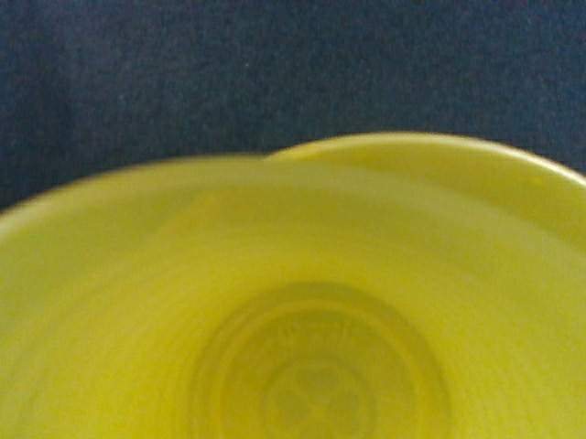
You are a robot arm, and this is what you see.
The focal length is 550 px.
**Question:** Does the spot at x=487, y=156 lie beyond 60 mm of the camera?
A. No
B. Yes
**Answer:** B

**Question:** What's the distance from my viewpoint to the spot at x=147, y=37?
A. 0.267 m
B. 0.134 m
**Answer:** B

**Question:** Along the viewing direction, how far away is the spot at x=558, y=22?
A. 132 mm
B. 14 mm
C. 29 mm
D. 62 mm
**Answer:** A

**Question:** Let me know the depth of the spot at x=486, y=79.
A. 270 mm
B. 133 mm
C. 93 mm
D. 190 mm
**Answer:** B

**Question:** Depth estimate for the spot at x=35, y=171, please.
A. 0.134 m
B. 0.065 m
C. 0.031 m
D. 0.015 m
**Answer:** A

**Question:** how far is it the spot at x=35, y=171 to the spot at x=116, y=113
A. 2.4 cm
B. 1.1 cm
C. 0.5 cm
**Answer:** A

